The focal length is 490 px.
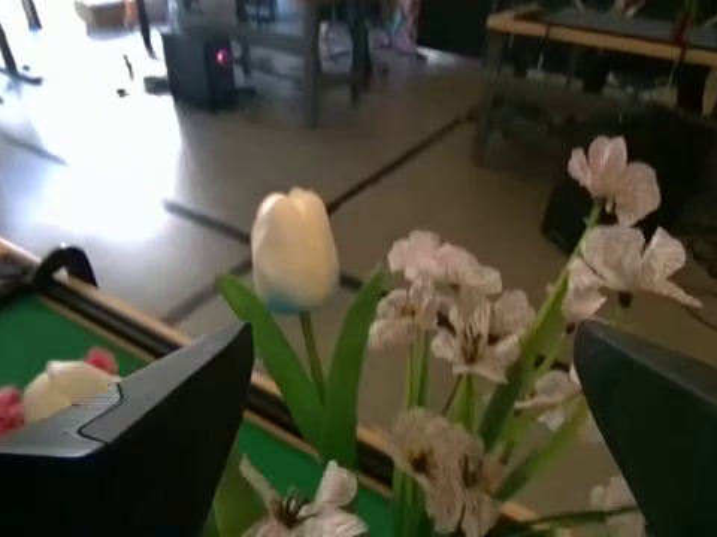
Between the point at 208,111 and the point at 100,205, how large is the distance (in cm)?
130.5

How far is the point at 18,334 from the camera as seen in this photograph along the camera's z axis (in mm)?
550

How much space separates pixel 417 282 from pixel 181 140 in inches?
122.83

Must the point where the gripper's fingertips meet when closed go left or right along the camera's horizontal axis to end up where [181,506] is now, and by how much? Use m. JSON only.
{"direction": "left", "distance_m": 0.043}

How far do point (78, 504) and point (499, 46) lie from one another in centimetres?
279.9

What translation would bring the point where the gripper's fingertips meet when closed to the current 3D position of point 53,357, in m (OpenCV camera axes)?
(-0.338, 0.076, 0.416)

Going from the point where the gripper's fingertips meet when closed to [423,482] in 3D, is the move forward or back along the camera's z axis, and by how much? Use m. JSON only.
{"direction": "forward", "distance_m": 0.046}

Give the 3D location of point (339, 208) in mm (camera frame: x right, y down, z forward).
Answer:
(-90, -305, 2447)

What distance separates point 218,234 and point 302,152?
3.102 ft

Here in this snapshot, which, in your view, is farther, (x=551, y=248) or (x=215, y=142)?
(x=215, y=142)

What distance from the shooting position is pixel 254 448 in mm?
445

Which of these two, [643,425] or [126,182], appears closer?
[643,425]

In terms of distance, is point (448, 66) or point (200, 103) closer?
point (200, 103)

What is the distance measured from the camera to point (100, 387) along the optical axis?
0.371 ft

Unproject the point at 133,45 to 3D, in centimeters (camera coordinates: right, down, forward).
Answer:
(-190.2, -189.7, 415.5)

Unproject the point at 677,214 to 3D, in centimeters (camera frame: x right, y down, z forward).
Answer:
(153.0, -26.2, 223.9)

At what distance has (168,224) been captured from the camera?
90.17 inches

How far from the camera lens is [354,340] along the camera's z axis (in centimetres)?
19.4

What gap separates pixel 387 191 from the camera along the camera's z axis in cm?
258.8

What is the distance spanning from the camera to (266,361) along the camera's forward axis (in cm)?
19.0

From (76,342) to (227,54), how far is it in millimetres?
3196

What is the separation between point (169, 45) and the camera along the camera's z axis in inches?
129.79

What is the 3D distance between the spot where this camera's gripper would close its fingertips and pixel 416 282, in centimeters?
8.8

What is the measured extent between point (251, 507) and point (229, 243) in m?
2.10

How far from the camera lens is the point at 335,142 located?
307.4 centimetres

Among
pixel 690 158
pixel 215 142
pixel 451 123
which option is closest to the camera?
pixel 690 158

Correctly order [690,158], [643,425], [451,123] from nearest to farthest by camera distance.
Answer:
[643,425] → [690,158] → [451,123]
